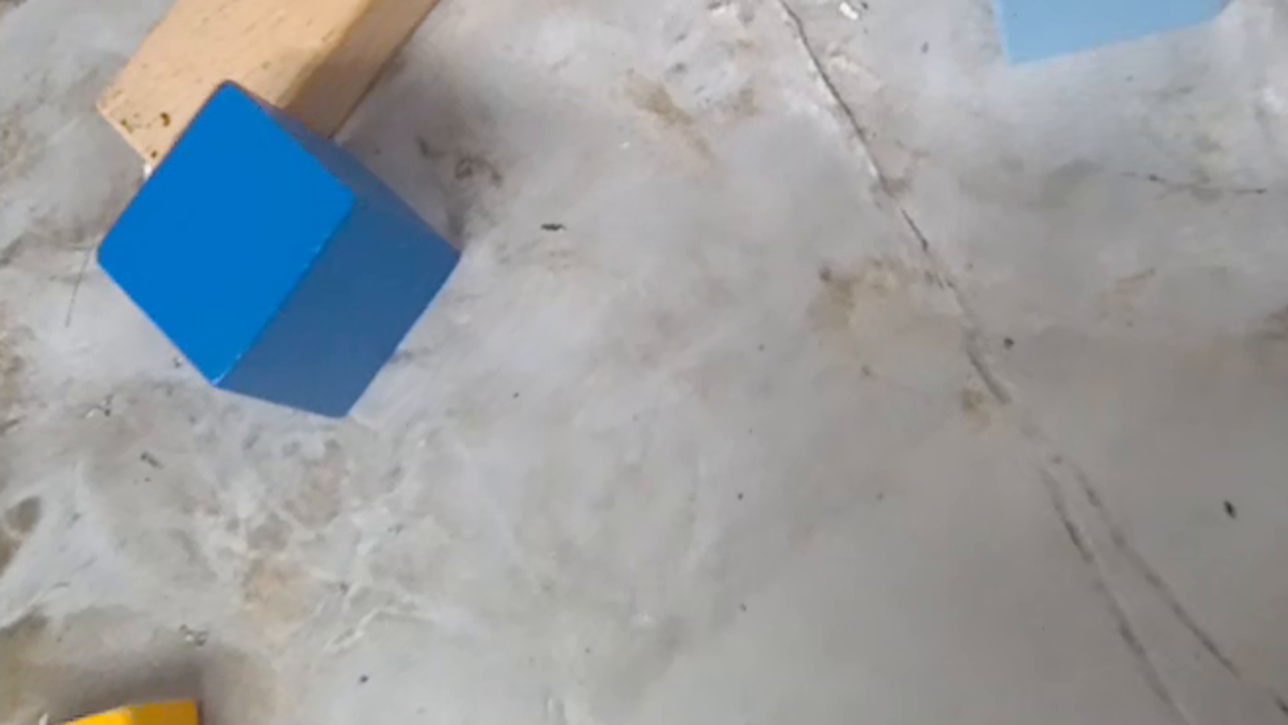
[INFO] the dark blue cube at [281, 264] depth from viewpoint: 171 millimetres.
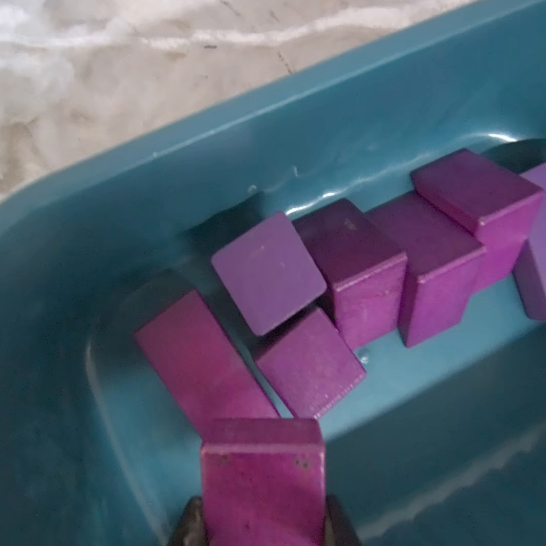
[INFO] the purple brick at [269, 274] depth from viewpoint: 111 millimetres.
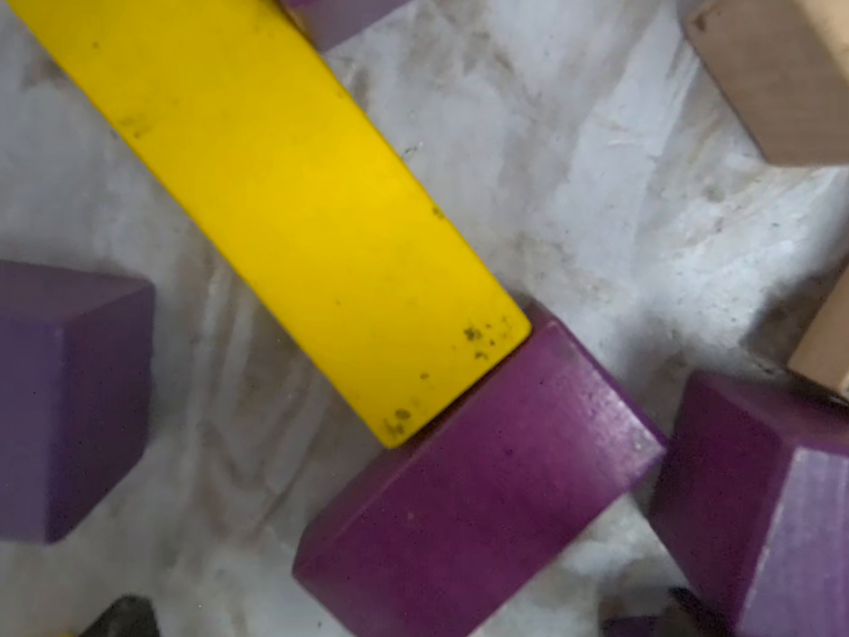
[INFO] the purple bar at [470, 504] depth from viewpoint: 94 millimetres.
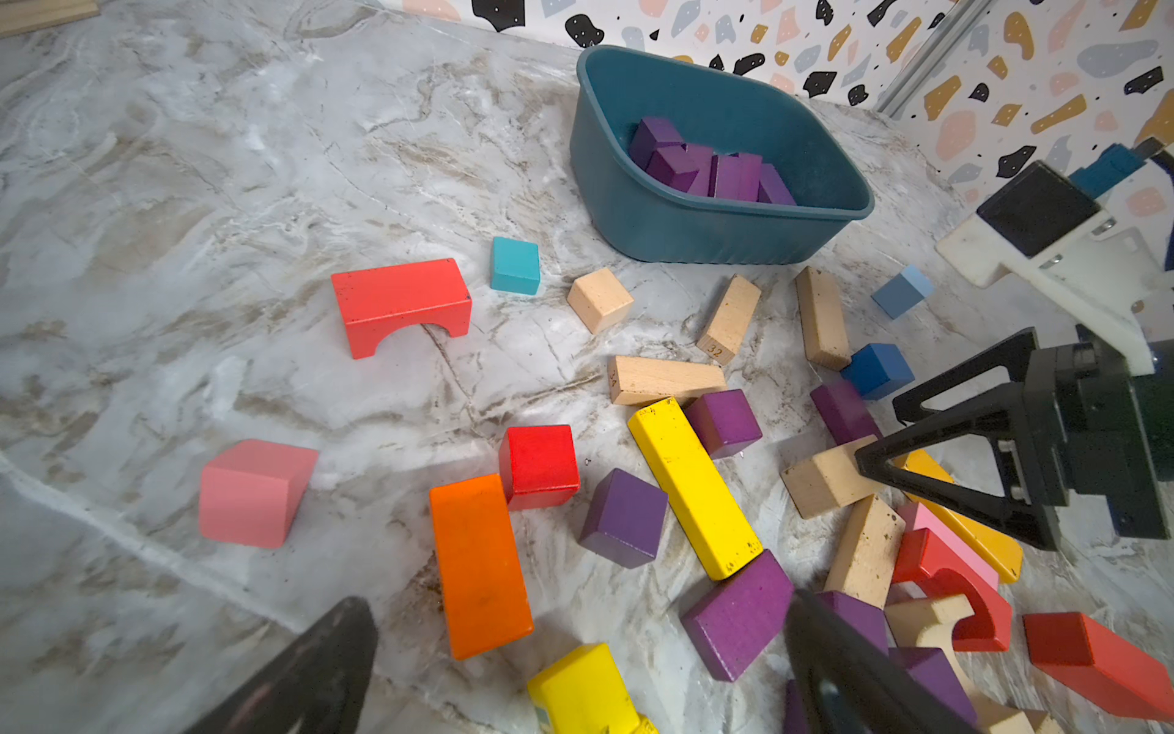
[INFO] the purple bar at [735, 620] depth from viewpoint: 189 millimetres.
